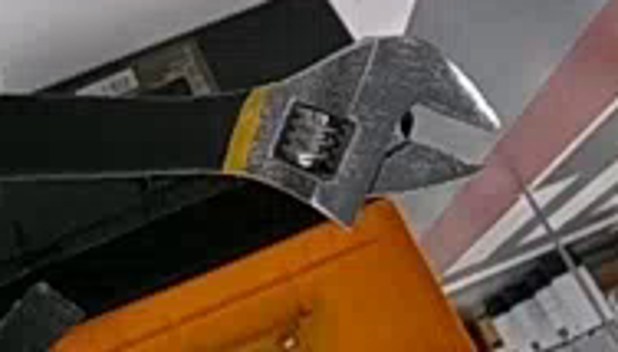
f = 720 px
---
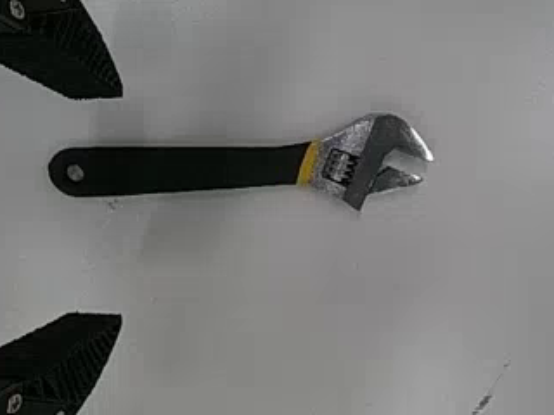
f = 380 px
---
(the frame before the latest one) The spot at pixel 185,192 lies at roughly 50.9 centimeters from the camera.
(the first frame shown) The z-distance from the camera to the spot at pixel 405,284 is 70.4 centimeters.
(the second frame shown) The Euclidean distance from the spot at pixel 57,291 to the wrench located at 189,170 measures 10.6 centimeters.
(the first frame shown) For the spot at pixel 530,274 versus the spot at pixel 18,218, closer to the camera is the spot at pixel 18,218.
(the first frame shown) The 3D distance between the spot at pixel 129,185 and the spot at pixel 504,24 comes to 246.3 centimeters.
